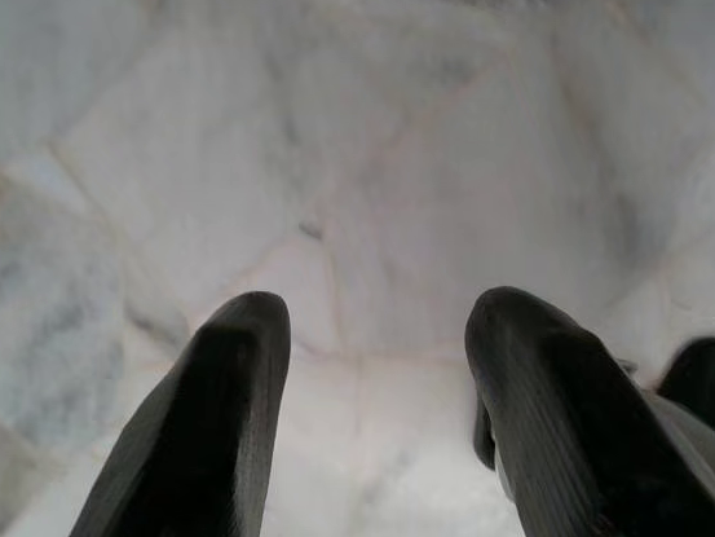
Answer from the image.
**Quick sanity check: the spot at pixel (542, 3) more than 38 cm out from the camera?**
Yes.

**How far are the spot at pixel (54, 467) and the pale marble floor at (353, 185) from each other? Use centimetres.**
About 59.8 cm apart.

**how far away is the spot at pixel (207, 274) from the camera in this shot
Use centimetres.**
Its depth is about 69.0 cm.

